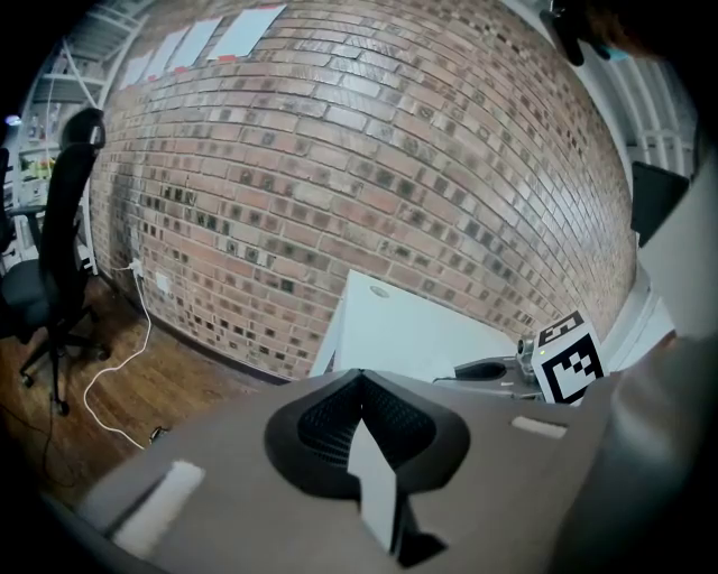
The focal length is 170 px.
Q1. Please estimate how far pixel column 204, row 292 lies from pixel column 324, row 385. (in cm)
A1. 77.4

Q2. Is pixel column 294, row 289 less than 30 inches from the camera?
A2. yes

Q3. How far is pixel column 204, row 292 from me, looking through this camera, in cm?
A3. 55.4

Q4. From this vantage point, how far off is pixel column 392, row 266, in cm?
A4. 53.0

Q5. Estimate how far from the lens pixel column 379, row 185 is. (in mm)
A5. 429

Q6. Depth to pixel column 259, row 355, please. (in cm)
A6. 68.9

